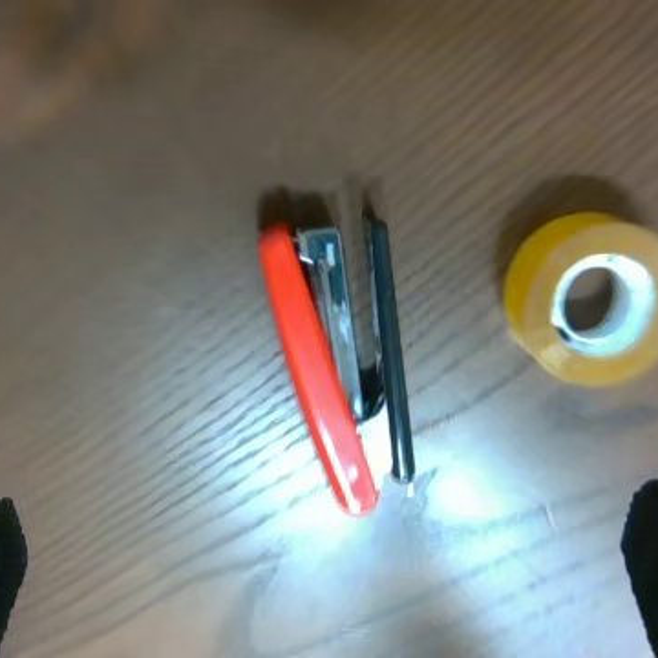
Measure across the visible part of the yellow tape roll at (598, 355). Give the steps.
Physical size ≈ 5.3 cm
Edge pixels: (563, 378), (625, 224)
Size in the image = √((625 - 563)² + (378 - 224)²) = 166 px
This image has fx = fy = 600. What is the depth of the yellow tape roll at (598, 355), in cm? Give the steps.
Depth = focal length · physical size / size in the image = 600 · 5.3 / 166 = 19.2 cm
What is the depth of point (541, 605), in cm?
25.3
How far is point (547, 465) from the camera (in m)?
0.230
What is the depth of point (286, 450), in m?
0.222
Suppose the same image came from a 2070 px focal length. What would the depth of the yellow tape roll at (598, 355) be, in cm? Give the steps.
Depth = focal length · physical size / size in the image = 2070 · 5.3 / 166 = 66.1 cm
